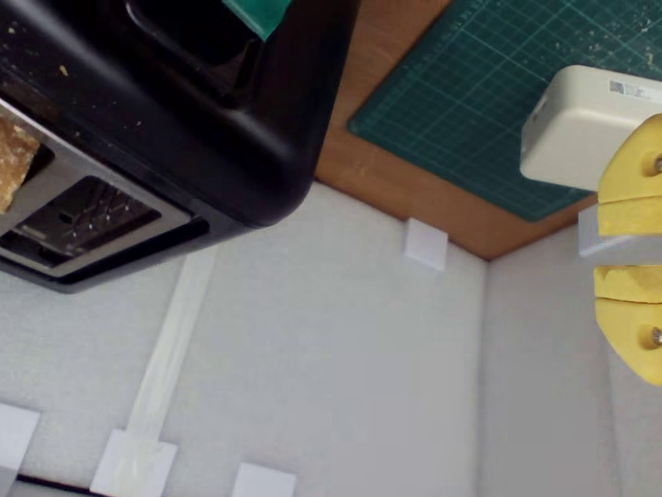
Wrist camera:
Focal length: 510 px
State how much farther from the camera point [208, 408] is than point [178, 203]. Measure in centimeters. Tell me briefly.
About 27.6 cm further away.
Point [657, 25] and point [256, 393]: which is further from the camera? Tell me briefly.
Point [256, 393] sits farther back.
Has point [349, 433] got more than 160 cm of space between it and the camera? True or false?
False.
